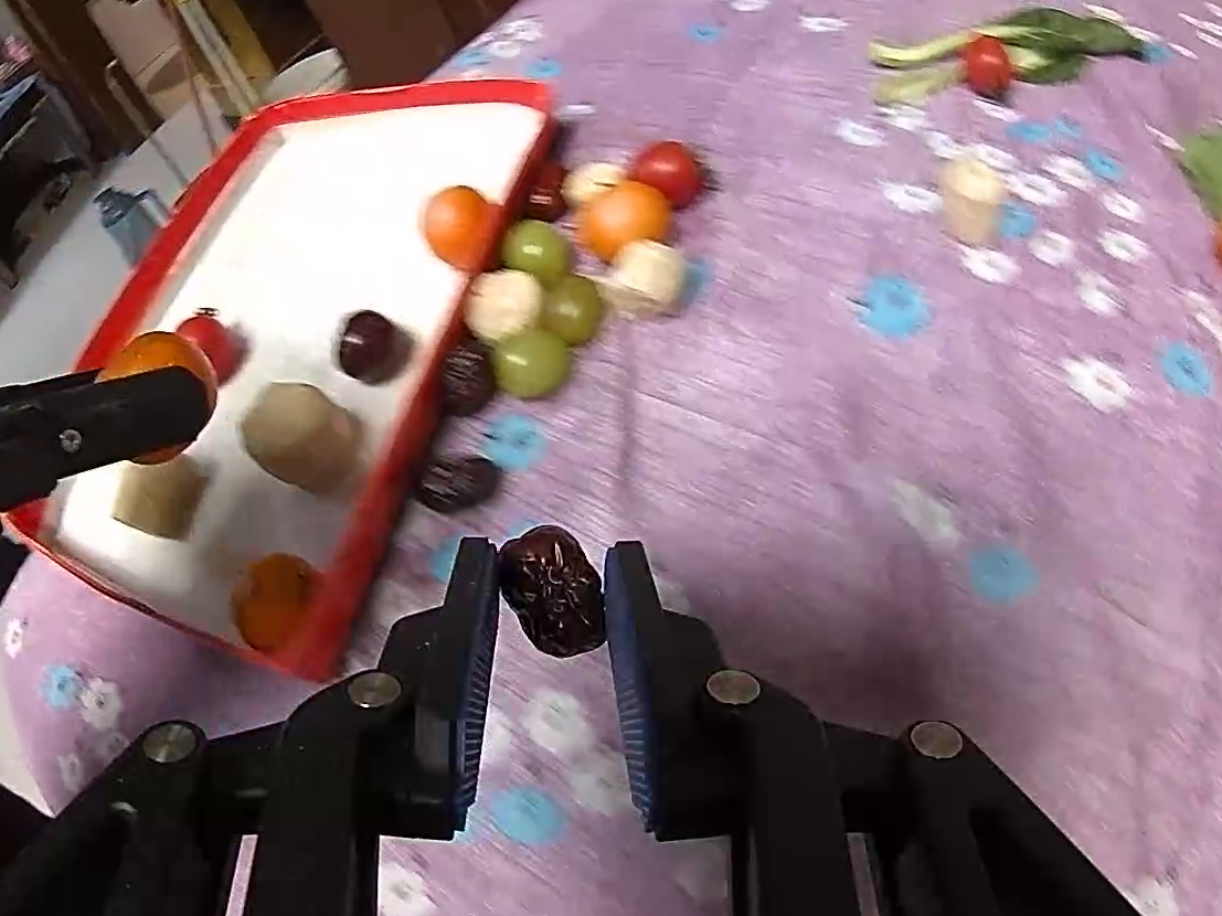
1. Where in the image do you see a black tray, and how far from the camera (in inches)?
No black tray visible
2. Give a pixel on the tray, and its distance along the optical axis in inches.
(374, 477), 8.4 in
